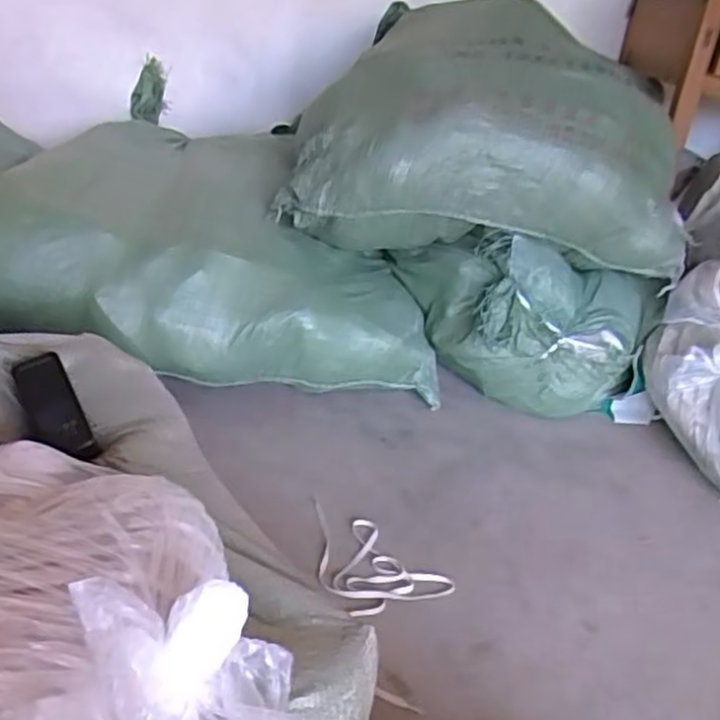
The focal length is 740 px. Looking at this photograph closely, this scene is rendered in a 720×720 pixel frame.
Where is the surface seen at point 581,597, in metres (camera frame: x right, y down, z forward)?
(0.298, 0.319, 0.993)

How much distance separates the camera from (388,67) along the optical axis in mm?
1453

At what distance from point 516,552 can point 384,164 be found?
694 millimetres

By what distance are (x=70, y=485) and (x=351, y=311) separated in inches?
30.57

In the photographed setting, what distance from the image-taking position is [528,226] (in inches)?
54.30

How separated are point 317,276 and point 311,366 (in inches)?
6.96

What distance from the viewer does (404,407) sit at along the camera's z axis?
4.650 ft

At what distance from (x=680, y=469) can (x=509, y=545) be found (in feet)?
1.486

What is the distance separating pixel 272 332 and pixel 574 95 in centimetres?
72.5

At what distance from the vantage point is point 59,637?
395 millimetres

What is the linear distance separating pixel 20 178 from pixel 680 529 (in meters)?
1.327

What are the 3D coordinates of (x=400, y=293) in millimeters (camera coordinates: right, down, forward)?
(82, -134, 1489)

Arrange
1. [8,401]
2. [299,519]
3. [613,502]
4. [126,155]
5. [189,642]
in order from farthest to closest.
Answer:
[126,155] → [613,502] → [299,519] → [8,401] → [189,642]

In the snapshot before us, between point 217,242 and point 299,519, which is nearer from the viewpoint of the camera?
point 299,519

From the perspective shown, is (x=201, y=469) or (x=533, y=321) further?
(x=533, y=321)

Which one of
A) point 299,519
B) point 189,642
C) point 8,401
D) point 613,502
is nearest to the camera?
point 189,642

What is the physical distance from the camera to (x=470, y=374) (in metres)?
1.466

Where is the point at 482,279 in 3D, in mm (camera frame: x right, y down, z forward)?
(226, -150, 1361)

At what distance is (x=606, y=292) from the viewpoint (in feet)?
4.801

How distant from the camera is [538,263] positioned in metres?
1.334

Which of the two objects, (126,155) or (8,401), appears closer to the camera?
(8,401)

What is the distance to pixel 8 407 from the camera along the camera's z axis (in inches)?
31.55

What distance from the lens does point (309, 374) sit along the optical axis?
133.5 centimetres
